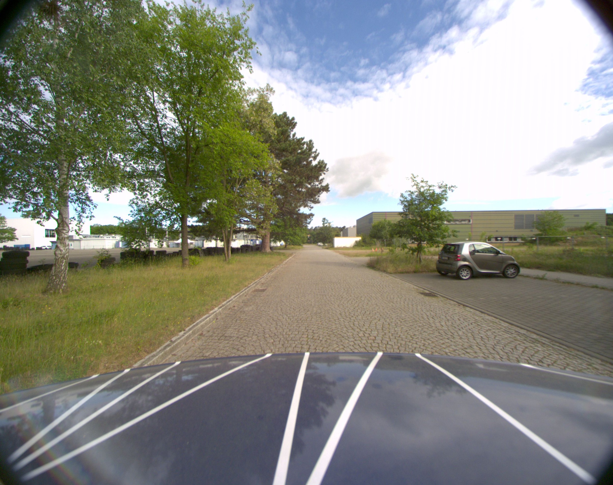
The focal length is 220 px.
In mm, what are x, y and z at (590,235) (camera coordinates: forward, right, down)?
(45085, 59281, -2058)

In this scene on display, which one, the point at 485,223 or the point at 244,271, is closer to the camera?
the point at 244,271

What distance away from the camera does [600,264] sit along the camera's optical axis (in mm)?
9113

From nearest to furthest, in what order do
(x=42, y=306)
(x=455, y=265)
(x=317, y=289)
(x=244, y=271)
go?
(x=42, y=306) < (x=317, y=289) < (x=455, y=265) < (x=244, y=271)

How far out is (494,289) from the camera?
7.67m

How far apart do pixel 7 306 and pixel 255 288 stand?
221 inches

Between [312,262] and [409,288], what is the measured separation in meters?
10.2

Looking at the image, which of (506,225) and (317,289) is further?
(506,225)

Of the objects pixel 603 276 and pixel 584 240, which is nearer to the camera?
pixel 603 276

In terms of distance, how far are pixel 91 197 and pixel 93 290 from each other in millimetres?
2865

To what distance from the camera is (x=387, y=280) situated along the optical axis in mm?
9801

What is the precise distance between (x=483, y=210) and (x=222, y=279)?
78304 mm

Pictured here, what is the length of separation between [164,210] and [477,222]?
77639 millimetres

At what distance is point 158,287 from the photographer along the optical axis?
683 centimetres

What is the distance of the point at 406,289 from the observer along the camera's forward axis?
8.12 meters

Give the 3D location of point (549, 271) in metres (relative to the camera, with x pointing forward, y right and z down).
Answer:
(10.04, 11.30, 1.25)

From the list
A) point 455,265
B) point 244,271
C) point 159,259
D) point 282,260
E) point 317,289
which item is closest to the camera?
point 317,289

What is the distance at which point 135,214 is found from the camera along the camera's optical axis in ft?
38.5

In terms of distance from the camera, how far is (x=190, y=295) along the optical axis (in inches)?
207

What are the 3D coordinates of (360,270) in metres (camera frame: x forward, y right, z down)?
(13.21, 3.21, 1.55)

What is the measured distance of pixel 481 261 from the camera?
869 cm

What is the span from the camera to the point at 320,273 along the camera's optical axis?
11893 millimetres

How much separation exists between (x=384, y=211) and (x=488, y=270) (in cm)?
5810
